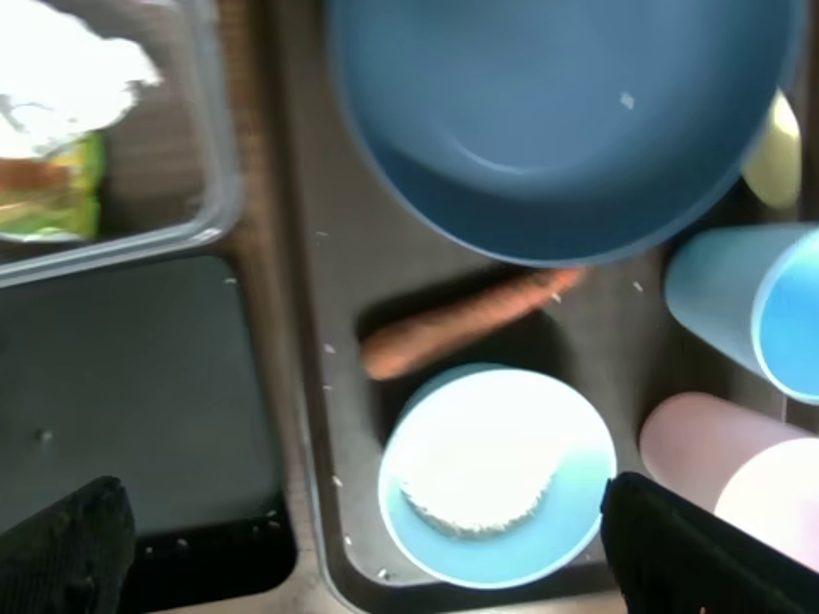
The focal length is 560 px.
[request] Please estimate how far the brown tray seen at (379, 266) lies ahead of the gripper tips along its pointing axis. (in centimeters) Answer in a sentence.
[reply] Counting only the direction the gripper points, the brown tray seen at (379, 266) is ahead of the jaw tips by 20.6 cm.
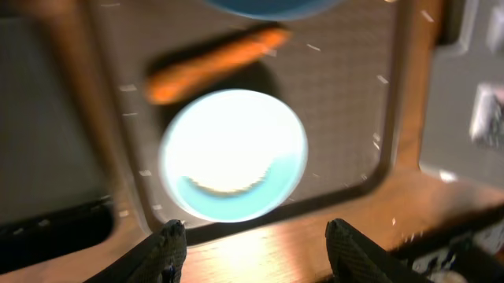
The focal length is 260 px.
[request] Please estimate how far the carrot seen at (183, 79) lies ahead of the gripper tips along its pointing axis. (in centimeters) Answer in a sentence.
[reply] Counting only the direction the gripper points, the carrot seen at (183, 79) is ahead of the jaw tips by 12.9 cm.
